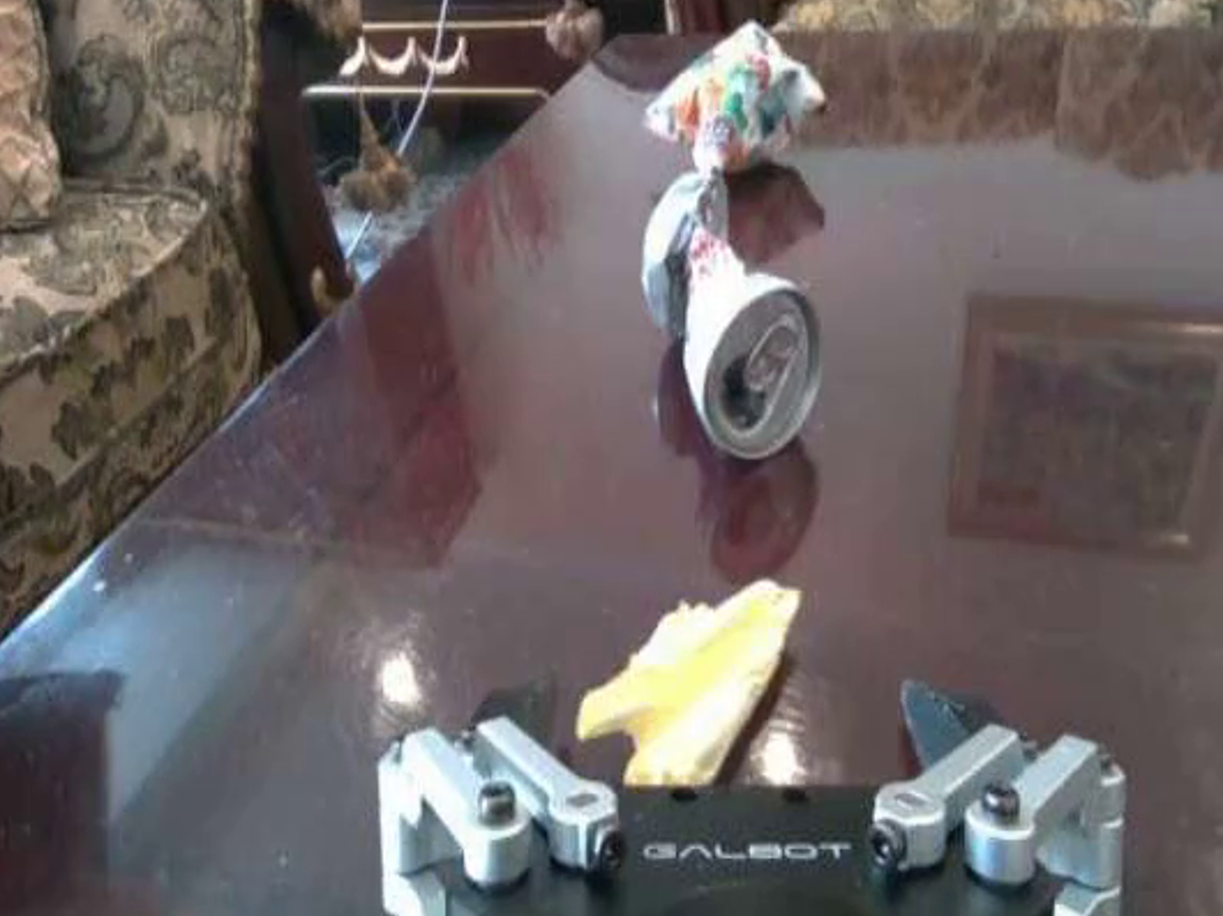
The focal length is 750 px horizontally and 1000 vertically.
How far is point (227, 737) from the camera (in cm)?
22.9
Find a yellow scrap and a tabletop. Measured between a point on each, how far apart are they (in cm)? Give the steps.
Yellow scrap: pixel (693, 679), depth: about 22.1 cm
Tabletop: pixel (1090, 192), depth: about 44.5 cm
Offset in the image plane: about 29.1 cm
Depth offset = 44.5 - 22.1 = 22.4 cm
Distance = sqrt(offset in the image plane^2 + depth offset^2) = sqrt(29.1^2 + 22.4^2) = 36.7 cm
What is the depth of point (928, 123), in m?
0.543
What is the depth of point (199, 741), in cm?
22.9
